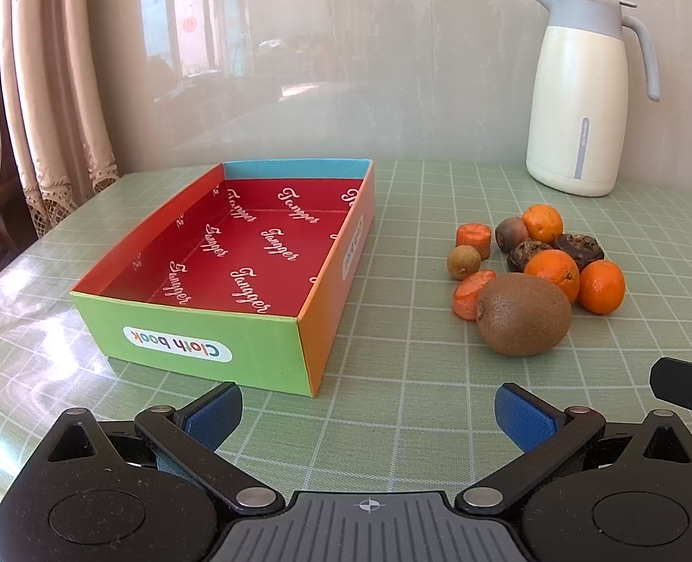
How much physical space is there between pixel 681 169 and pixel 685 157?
22 millimetres

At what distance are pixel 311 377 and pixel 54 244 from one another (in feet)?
1.461

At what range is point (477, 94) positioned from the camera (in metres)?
0.496

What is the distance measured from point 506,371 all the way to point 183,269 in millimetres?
277

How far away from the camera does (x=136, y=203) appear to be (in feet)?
1.607

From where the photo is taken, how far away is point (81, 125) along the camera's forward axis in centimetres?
56.0

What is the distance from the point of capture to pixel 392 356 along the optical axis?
0.763 ft

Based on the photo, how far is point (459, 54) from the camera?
46.8 cm

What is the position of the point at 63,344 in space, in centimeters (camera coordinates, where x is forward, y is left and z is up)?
(25.2, 23.4, -4.9)

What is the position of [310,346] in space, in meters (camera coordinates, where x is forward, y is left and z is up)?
(0.196, 0.018, -0.034)

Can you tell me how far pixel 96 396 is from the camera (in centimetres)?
20.9

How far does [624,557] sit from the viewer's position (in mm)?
34

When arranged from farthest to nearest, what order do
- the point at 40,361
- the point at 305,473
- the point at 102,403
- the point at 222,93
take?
the point at 222,93 → the point at 40,361 → the point at 102,403 → the point at 305,473

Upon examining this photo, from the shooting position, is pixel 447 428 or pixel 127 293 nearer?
pixel 447 428

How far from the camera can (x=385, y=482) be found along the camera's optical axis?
16.3 centimetres

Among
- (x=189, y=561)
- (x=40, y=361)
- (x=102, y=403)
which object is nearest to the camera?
(x=189, y=561)

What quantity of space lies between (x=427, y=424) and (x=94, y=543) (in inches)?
6.82

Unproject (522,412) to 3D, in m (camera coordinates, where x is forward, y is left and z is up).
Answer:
(0.107, -0.055, -0.041)

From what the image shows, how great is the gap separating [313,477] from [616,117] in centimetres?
48.8

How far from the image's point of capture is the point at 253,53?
524mm

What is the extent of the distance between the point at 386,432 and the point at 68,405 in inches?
8.28

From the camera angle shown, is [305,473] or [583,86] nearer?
[305,473]

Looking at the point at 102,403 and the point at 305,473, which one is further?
the point at 102,403
